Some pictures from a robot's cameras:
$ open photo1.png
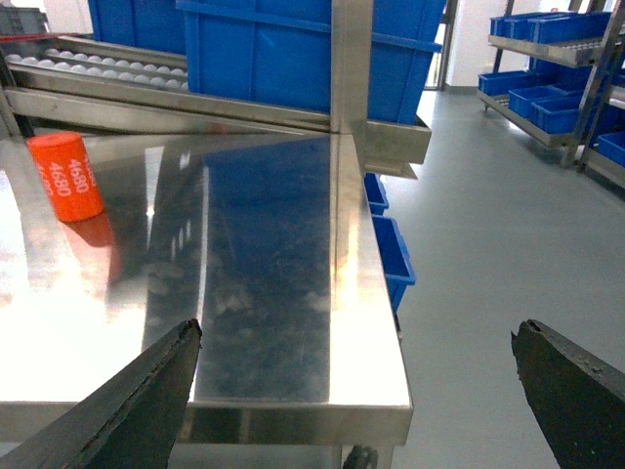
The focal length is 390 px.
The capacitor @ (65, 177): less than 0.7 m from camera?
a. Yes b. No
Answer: a. Yes
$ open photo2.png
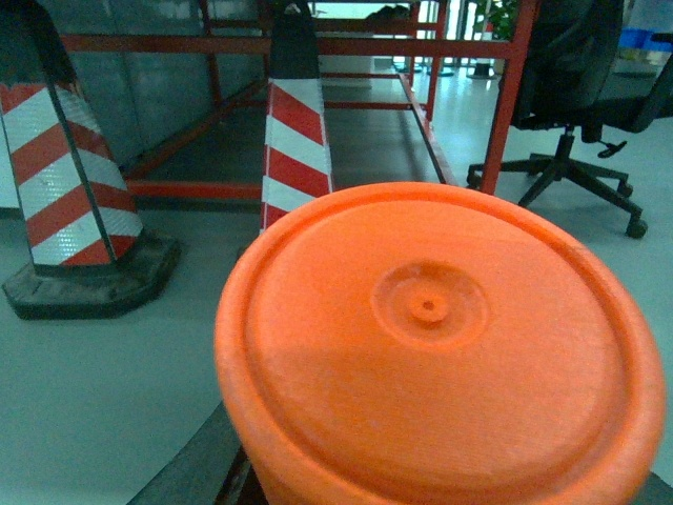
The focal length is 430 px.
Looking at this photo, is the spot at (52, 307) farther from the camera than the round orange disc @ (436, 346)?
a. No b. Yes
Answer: b. Yes
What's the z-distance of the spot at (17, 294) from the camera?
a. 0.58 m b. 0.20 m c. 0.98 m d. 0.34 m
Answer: c. 0.98 m
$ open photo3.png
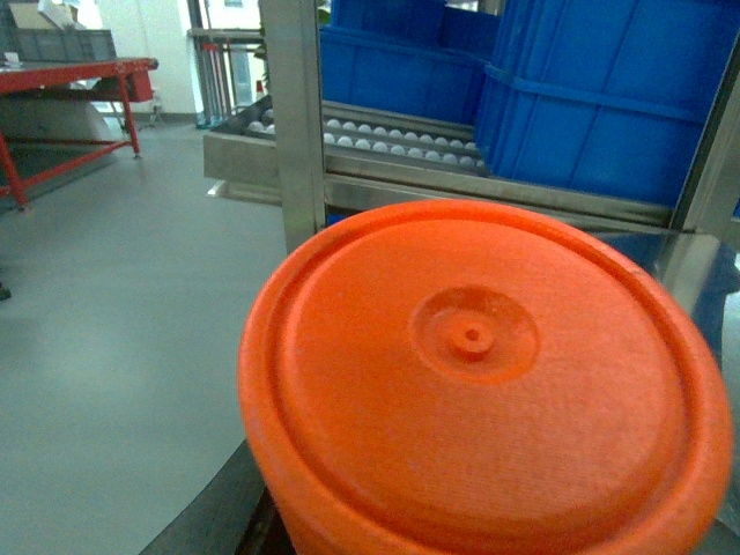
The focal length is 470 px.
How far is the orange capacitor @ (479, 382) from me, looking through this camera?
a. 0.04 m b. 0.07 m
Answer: b. 0.07 m
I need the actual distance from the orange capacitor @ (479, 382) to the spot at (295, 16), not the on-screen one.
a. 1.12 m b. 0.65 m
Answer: b. 0.65 m
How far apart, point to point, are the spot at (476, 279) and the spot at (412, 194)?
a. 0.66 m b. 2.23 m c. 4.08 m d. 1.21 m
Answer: a. 0.66 m
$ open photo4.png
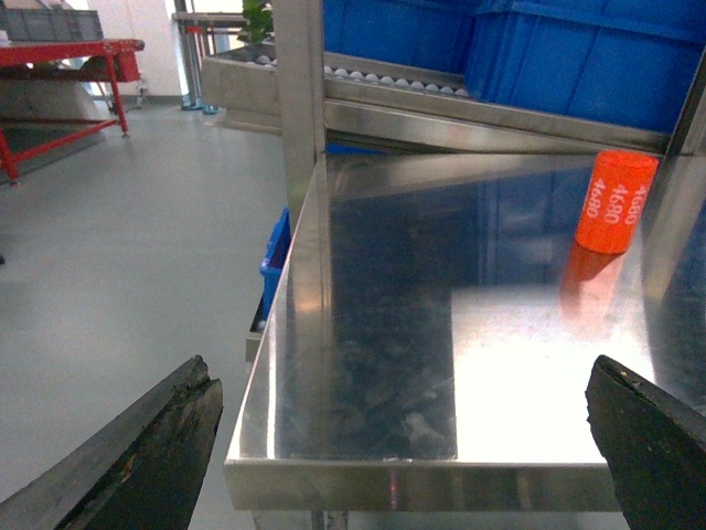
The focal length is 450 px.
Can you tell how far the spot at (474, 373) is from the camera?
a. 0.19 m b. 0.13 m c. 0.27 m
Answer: c. 0.27 m
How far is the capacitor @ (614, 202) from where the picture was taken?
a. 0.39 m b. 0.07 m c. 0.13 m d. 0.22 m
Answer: a. 0.39 m
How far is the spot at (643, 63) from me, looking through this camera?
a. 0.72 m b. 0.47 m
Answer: a. 0.72 m
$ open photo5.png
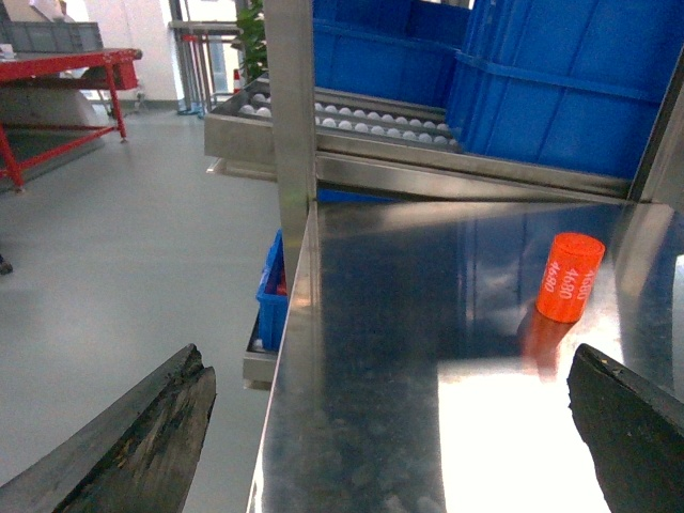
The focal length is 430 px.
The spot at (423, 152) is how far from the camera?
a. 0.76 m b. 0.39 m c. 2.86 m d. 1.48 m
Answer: a. 0.76 m
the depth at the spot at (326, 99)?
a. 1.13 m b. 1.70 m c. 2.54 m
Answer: a. 1.13 m
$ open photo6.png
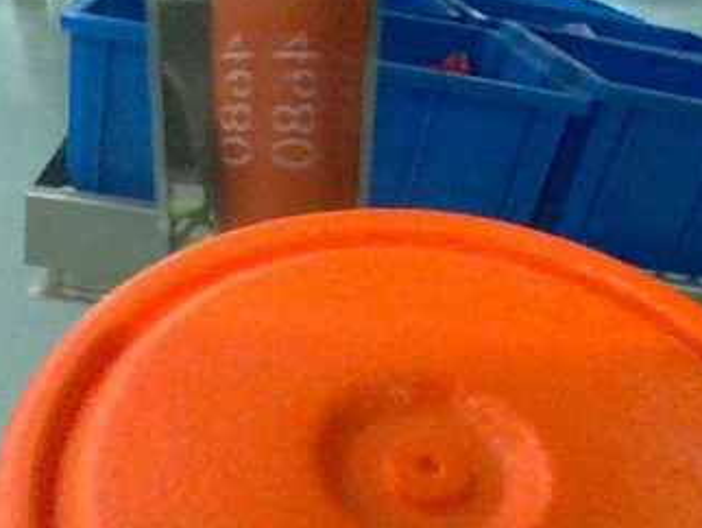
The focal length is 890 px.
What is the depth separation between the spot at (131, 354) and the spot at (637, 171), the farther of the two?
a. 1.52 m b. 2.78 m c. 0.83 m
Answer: c. 0.83 m
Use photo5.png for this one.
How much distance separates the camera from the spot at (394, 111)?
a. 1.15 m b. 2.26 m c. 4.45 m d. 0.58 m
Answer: a. 1.15 m
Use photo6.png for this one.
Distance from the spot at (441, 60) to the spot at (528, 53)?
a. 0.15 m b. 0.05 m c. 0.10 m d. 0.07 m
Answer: a. 0.15 m
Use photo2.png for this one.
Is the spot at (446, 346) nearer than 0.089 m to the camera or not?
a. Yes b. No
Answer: a. Yes
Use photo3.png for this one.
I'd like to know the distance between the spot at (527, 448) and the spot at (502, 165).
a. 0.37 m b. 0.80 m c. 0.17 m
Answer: b. 0.80 m
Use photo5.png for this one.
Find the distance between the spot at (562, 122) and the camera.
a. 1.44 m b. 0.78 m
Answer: b. 0.78 m
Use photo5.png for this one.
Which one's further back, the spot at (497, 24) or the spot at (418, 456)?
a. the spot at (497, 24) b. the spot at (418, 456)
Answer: a. the spot at (497, 24)
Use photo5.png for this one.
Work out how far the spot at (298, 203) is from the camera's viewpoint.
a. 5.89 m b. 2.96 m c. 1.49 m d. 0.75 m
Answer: d. 0.75 m
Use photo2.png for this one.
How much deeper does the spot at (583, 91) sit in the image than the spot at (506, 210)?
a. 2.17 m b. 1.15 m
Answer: b. 1.15 m
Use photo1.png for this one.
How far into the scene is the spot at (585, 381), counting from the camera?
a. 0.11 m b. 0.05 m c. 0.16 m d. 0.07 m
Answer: d. 0.07 m
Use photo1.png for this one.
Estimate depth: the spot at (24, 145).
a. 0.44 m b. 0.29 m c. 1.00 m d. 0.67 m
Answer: d. 0.67 m
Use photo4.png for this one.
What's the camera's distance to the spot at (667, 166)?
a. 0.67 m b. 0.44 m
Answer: a. 0.67 m
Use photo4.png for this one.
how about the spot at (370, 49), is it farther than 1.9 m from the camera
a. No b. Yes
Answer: a. No
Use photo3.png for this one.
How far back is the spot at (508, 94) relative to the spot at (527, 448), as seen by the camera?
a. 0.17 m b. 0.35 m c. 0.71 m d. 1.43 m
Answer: c. 0.71 m
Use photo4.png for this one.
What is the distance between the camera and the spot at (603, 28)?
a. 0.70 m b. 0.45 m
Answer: a. 0.70 m
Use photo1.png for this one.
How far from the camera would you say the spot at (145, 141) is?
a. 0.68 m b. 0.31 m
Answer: a. 0.68 m
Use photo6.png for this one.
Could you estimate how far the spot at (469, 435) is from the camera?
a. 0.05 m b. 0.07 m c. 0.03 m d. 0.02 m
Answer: b. 0.07 m
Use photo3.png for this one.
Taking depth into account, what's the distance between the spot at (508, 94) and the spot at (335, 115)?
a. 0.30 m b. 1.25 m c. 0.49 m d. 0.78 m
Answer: c. 0.49 m
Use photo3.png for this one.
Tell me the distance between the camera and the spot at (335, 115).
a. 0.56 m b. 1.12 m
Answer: b. 1.12 m
